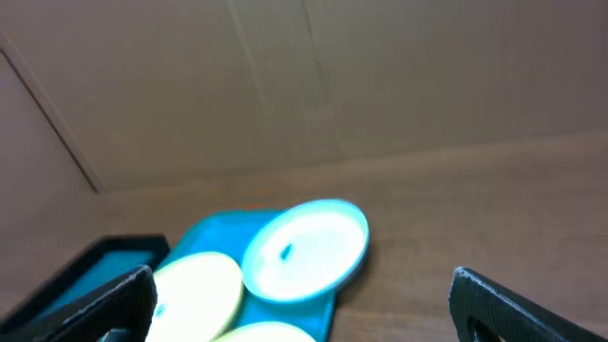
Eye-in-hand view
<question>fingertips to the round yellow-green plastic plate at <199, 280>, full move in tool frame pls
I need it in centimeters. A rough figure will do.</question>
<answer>Left by 15 centimeters / down by 27 centimeters / forward by 27 centimeters.</answer>
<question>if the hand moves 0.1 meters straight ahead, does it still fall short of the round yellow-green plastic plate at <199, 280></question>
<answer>Yes.</answer>
